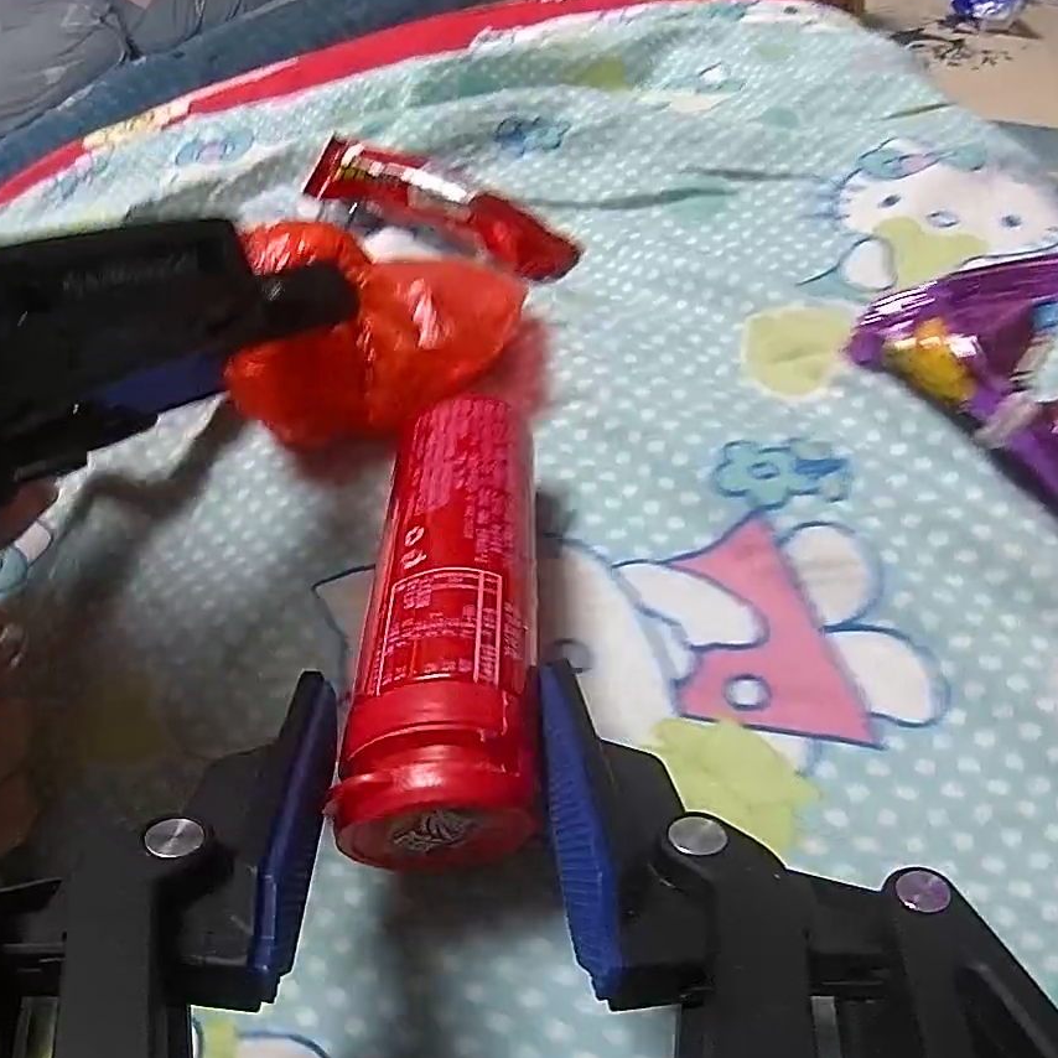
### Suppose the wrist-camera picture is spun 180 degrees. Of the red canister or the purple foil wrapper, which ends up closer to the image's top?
the red canister

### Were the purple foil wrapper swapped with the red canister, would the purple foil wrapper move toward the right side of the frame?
no

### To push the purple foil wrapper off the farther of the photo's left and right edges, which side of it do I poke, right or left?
right

